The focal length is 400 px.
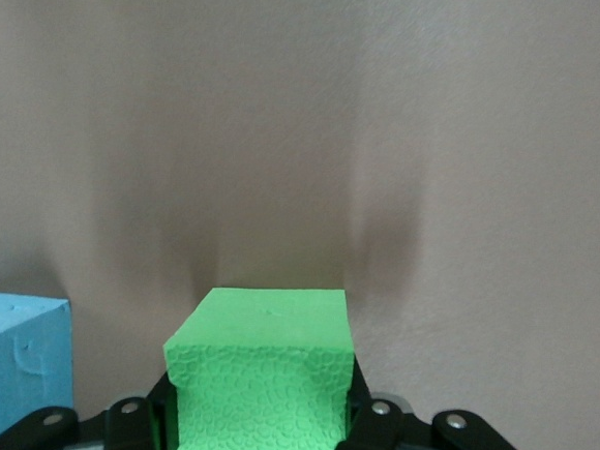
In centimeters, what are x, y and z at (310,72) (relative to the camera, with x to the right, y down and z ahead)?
(0.4, -6.4, 16.9)

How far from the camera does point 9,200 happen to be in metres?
0.19

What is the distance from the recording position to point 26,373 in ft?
0.53

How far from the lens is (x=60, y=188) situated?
18.4 cm

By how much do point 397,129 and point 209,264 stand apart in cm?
10.1

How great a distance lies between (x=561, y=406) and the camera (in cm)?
17.5

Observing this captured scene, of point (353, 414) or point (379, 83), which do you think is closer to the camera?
point (353, 414)

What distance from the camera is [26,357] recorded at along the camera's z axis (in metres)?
0.16

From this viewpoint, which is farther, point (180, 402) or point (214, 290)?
point (214, 290)

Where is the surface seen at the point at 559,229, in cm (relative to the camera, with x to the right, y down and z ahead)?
(10.8, 0.2, 16.7)

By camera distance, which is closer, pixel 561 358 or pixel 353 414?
pixel 353 414

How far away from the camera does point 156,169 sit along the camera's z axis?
7.05 inches

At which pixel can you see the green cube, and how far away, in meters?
[263, 380], 0.119 meters

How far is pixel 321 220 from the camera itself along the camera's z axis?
176 millimetres

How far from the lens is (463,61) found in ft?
0.54

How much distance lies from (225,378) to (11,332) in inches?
3.93

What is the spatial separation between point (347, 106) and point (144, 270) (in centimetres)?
11.8

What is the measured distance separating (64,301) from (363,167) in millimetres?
155
